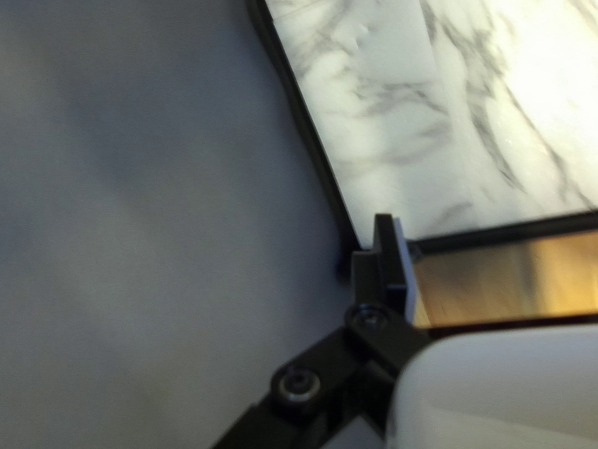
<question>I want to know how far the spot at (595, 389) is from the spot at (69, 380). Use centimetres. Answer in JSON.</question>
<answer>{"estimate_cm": 28.6}</answer>
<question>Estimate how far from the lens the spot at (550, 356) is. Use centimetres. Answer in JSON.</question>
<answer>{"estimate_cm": 6.9}</answer>
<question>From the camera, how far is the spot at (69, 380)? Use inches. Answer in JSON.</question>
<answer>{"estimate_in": 10.8}</answer>
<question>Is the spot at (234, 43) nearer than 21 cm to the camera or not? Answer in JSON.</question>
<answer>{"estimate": false}</answer>
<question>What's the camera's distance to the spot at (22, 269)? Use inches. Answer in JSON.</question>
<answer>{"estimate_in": 10.4}</answer>
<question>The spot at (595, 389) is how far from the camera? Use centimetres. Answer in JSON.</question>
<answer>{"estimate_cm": 6.3}</answer>
